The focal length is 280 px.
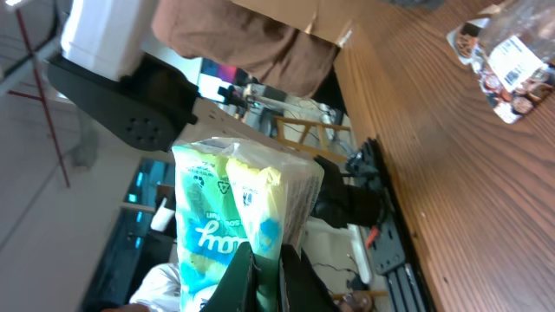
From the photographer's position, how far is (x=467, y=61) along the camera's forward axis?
36.4 cm

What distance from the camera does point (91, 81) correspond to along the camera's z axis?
0.26m

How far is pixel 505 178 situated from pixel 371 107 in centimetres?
33.9

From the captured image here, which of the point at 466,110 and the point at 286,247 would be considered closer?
the point at 286,247

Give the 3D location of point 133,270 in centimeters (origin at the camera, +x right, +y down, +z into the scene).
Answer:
(-172.8, 142.9, 341.7)

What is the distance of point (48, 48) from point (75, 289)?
2537mm

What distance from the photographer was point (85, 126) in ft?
12.53

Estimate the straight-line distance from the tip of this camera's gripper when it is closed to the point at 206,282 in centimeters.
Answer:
3.3

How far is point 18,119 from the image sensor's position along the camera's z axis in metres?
2.99

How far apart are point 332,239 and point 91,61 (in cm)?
213.9

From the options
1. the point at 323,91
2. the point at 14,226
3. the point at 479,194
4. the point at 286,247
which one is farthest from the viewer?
the point at 14,226

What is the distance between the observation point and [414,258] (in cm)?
39.8

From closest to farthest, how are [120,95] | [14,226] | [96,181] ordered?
[120,95], [14,226], [96,181]

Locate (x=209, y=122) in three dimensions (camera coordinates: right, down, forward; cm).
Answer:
(-7.5, -3.7, 32.2)

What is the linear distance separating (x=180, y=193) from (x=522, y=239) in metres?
0.34

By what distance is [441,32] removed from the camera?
470 mm

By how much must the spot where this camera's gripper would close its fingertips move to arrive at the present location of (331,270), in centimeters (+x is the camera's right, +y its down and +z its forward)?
(41.1, 80.7, 192.8)

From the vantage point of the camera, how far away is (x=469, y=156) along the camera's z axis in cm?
36.1

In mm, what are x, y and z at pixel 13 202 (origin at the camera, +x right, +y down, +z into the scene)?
(-2718, 499, 2891)

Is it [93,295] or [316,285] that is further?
[93,295]

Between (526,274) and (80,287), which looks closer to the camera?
(526,274)

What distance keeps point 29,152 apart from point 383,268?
3983mm

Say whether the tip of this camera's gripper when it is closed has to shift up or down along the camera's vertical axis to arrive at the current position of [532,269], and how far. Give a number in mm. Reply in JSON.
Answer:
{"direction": "down", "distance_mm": 75}

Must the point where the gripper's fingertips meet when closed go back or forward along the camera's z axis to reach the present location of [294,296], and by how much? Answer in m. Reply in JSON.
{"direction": "back", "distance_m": 0.034}

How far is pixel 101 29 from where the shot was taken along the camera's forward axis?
0.786ft

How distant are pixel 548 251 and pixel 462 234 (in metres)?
0.09

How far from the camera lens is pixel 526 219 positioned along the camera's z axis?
28.1cm
